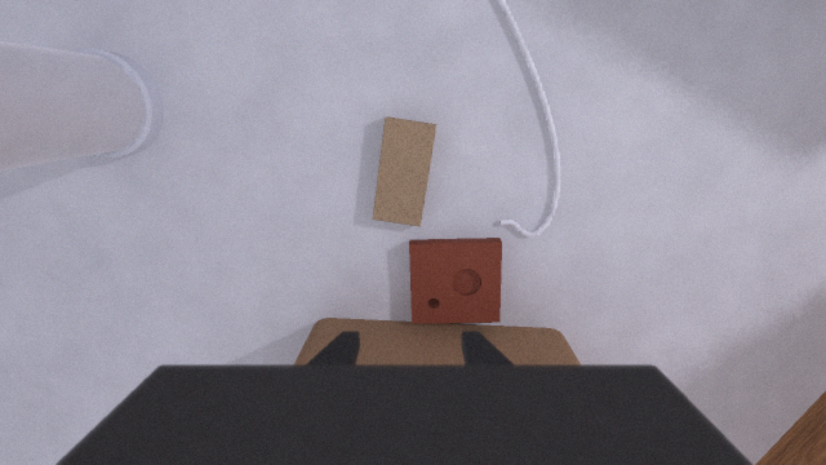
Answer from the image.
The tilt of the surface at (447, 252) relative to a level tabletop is 0 degrees.
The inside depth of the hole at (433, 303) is 0.9 cm.
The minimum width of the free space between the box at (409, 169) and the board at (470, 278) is 1.6 cm.
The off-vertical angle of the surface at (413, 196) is 90 degrees.
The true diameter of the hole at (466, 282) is 2.8 cm.
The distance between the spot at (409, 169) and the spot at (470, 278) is 11.9 cm.
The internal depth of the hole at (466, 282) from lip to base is 0.5 cm.
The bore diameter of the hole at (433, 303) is 1.1 cm.
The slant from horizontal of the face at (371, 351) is 90 degrees.
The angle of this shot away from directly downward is 16 degrees.
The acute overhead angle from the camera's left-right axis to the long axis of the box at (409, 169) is 82 degrees.
